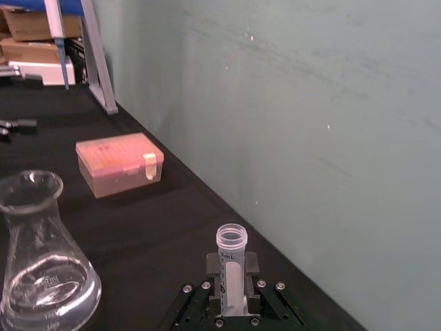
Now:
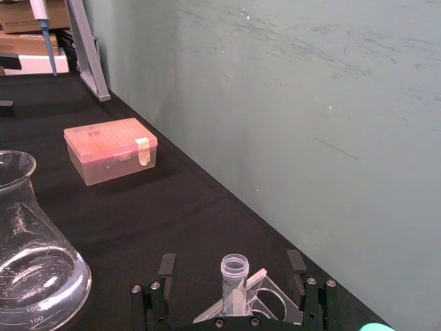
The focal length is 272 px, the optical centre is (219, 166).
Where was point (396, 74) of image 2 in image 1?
[391, 99]
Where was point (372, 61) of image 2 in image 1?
[369, 86]
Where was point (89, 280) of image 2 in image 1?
[100, 289]
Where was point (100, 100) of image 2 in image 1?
[108, 113]
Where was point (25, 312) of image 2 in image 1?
[43, 318]
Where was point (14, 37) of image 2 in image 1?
[23, 45]
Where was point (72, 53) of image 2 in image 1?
[78, 62]
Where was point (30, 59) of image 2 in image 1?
[37, 67]
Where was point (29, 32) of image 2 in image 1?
[38, 40]
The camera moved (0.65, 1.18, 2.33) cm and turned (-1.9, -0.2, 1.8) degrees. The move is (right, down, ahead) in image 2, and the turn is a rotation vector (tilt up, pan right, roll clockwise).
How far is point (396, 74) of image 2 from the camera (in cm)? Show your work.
Match in image 1: (391, 99)
Lens distortion: small
With the camera's turn undone = (391, 99) rotated by (1.9, 0.2, -1.8) degrees = (392, 84)
Shift in y = 84 - 74 = 10 px
Pixels from centre = 84 - 166 = -82 px
Depth = (focal length * move down - pixels from centre * move ahead) / shift = (272 * 1.18 - (-82) * 2.33) / 10 = (320.96 - (-191.06)) / 10 = 512.02 / 10 = 51.2 cm
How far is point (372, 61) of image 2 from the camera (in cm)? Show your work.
Match in image 1: (369, 86)
Lens distortion: small
With the camera's turn undone = (369, 86) rotated by (1.9, 0.2, -1.8) degrees = (369, 71)
Shift in y = 71 - 61 = 10 px
Pixels from centre = 71 - 166 = -95 px
Depth = (focal length * move down - pixels from centre * move ahead) / shift = (272 * 1.18 - (-95) * 2.33) / 10 = (320.96 - (-221.35)) / 10 = 542.31 / 10 = 54.2 cm
